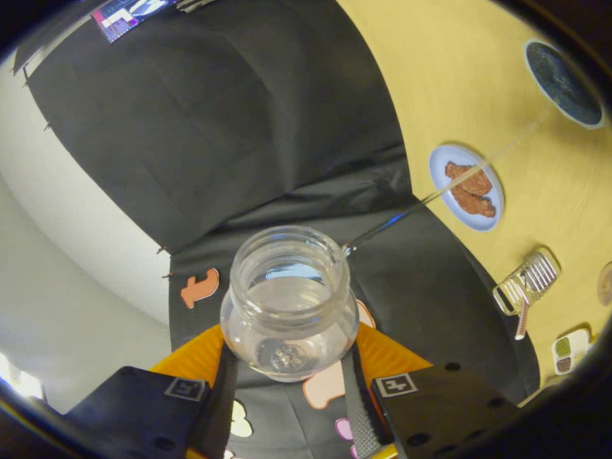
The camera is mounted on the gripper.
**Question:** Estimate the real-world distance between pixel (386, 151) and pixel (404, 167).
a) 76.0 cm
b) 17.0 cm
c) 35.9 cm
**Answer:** b) 17.0 cm

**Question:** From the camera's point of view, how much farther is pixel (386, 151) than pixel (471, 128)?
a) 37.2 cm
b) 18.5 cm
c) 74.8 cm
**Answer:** c) 74.8 cm

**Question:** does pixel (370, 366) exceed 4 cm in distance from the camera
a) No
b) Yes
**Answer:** b) Yes

